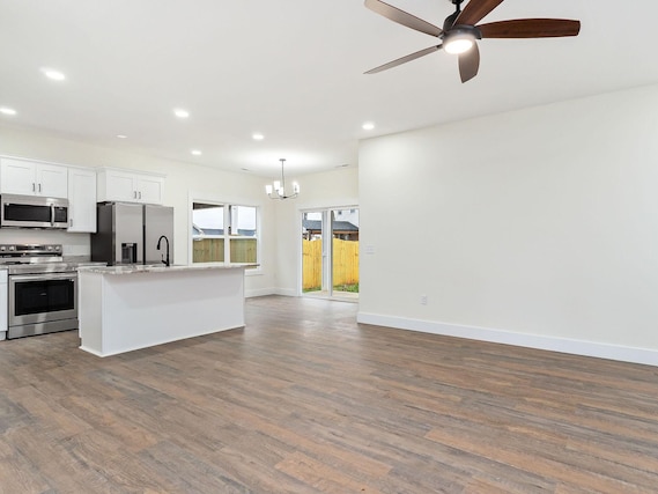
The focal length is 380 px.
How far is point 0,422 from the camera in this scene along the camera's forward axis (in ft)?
8.26

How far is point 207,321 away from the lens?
508 centimetres

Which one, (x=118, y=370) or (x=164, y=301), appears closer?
(x=118, y=370)

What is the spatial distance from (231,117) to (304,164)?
9.56 feet

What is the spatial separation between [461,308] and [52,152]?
6395 mm

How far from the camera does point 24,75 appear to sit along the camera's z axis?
3.58 m

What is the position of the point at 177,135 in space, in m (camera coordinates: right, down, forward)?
(-2.24, -1.64, 5.53)

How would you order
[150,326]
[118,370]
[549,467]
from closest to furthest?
[549,467], [118,370], [150,326]

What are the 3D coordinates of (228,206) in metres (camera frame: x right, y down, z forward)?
(-2.25, -0.90, 8.37)

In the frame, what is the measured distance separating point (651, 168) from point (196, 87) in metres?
4.74

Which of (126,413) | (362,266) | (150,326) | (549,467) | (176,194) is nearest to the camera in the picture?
(549,467)

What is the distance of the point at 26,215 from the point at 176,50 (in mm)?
3699

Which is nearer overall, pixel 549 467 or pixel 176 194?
pixel 549 467

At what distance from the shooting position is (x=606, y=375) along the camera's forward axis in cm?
353

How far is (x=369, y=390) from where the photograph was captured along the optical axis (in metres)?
3.11

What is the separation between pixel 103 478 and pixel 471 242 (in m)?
4.42

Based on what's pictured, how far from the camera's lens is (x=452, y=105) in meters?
4.44

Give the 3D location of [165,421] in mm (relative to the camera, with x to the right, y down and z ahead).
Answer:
(-1110, 1188, 2549)

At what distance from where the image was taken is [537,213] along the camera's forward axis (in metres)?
4.48

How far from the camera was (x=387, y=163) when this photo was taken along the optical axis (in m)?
5.57

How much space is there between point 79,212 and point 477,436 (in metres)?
6.03

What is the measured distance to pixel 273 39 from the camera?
2.99 meters
